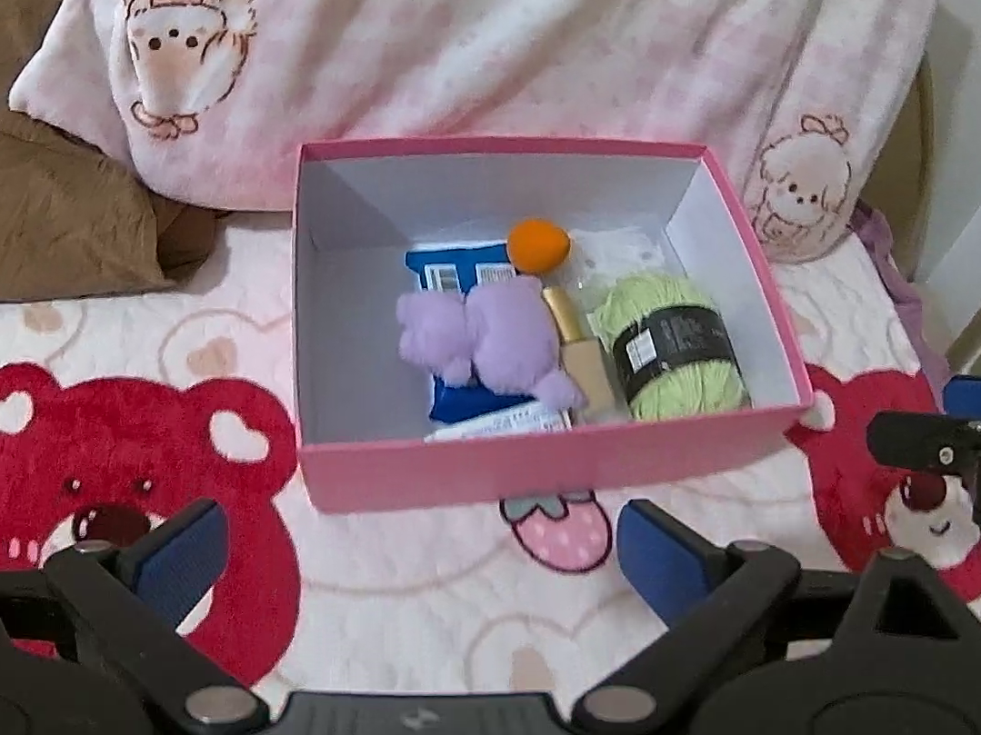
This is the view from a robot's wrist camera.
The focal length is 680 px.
Question: Looking at this photo, is the green yarn ball or the blue packet farther from where the picture was taken?
A: the blue packet B: the green yarn ball
Answer: A

Question: Looking at this photo, is the pink box or the gold-capped bottle farther from where the picture was taken?
A: the gold-capped bottle B: the pink box
Answer: A

Question: Let me check the distance from the blue packet at pixel x=442, y=267 to the orange makeup sponge at pixel x=539, y=244.
A: 2 inches B: 3 inches
Answer: B

Question: how far the purple plush toy at pixel x=483, y=340 from the pink box at pixel x=528, y=467
A: 4 inches B: 6 inches
Answer: A

Question: Give me the range from the camera to the purple plush toy.
A: 32 inches B: 16 inches
Answer: B

